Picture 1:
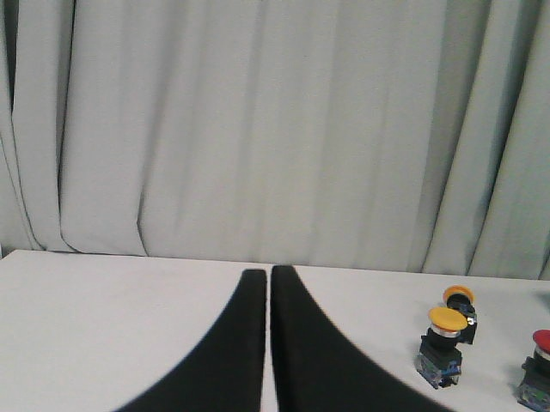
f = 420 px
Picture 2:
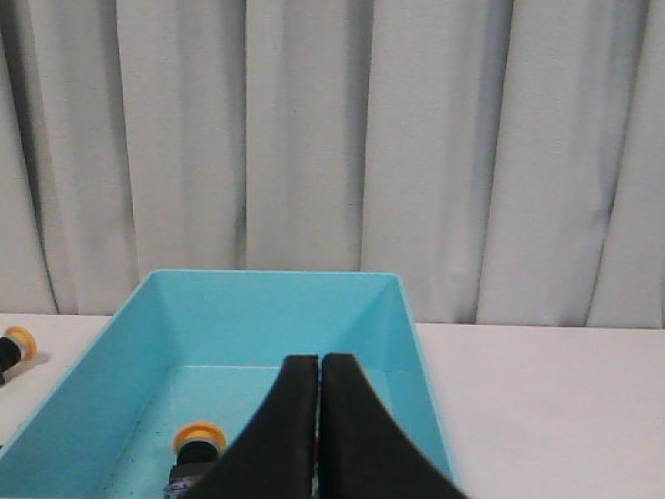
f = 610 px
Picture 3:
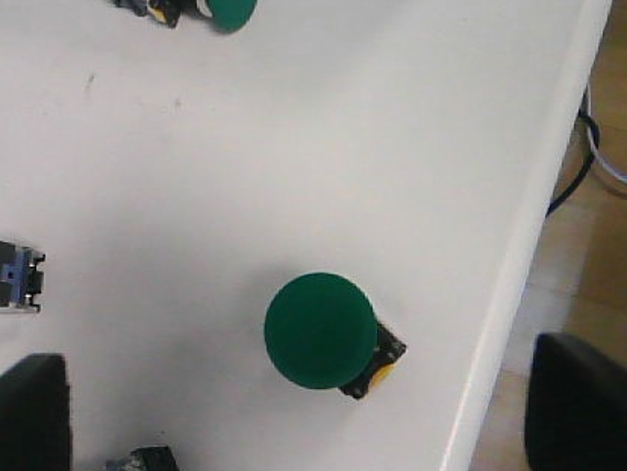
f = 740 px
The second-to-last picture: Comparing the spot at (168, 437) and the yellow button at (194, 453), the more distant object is the spot at (168, 437).
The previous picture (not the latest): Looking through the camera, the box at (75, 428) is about 39.4cm away.
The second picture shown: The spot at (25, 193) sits 65.2cm from the camera.
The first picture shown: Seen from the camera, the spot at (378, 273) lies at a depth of 68.7cm.
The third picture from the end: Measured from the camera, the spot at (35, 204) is 62.0cm away.
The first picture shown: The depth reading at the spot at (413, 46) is 58.5cm.
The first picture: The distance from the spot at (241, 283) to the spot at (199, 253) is 58.9cm.
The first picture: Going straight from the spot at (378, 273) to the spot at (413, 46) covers 35.0cm.
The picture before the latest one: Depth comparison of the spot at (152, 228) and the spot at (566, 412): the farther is the spot at (152, 228).
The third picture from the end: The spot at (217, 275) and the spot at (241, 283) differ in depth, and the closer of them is the spot at (241, 283).
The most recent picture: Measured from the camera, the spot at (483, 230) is 31.3cm away.
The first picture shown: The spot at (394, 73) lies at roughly 59.4cm from the camera.
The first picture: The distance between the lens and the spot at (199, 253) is 67.8cm.
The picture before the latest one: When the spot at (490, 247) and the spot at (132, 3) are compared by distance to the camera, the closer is the spot at (132, 3).
